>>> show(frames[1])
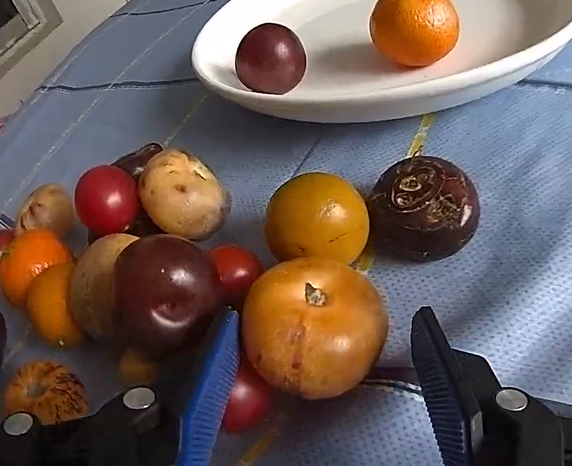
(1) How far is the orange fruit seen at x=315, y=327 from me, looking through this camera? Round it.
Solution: About 11cm.
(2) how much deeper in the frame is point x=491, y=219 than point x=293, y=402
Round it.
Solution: About 2cm.
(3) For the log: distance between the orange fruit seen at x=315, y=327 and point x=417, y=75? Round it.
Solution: About 16cm.
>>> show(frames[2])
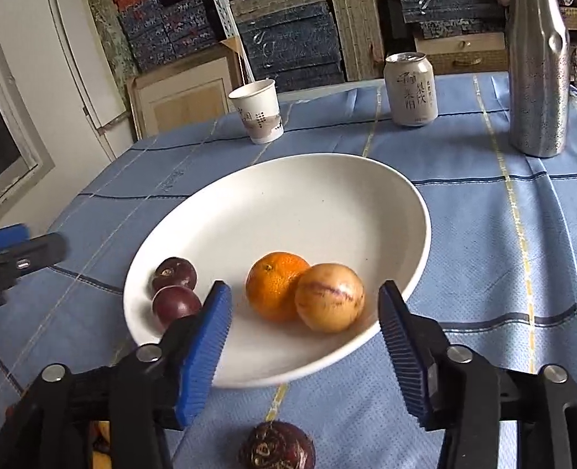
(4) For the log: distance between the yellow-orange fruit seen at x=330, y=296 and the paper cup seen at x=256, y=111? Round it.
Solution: About 35cm.
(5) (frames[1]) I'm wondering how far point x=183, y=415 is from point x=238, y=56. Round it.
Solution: About 20cm.
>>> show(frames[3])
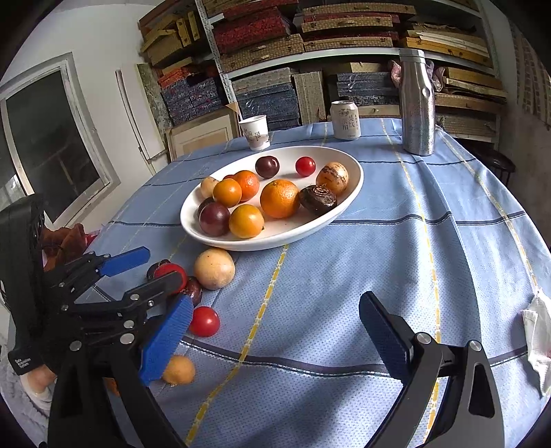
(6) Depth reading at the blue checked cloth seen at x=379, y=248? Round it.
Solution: About 19cm.
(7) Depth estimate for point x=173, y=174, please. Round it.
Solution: About 56cm.
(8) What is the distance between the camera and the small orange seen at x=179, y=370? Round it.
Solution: About 12cm.
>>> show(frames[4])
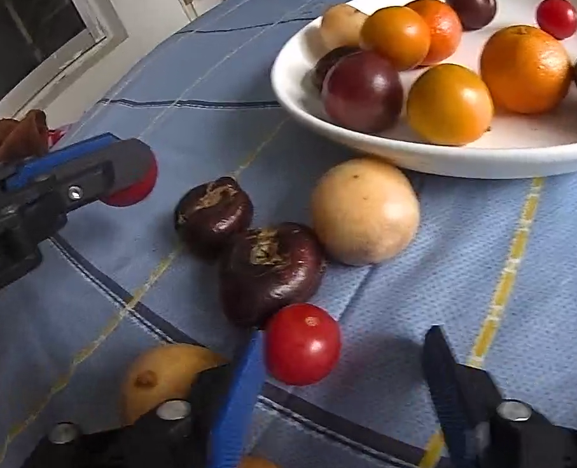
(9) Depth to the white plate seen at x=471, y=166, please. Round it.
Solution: About 13cm.
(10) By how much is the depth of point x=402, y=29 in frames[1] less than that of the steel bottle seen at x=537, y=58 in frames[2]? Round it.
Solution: 4cm.
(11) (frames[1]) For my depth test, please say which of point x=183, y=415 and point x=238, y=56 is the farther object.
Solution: Point x=238, y=56.
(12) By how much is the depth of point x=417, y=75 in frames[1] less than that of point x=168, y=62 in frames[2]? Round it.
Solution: 116cm.
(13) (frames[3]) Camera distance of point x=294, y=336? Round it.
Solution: About 15cm.
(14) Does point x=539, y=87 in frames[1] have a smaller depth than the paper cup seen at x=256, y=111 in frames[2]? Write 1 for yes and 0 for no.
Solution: 1
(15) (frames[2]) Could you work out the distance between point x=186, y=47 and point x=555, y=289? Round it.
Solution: About 163cm.
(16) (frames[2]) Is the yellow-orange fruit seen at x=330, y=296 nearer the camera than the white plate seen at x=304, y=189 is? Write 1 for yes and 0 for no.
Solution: 1
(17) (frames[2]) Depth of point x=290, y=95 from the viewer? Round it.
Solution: About 135cm.
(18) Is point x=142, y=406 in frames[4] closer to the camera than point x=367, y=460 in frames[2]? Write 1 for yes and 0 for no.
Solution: 1
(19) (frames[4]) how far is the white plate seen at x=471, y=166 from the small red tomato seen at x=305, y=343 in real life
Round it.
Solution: About 8cm.
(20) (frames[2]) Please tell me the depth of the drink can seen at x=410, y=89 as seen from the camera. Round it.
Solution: About 37cm.
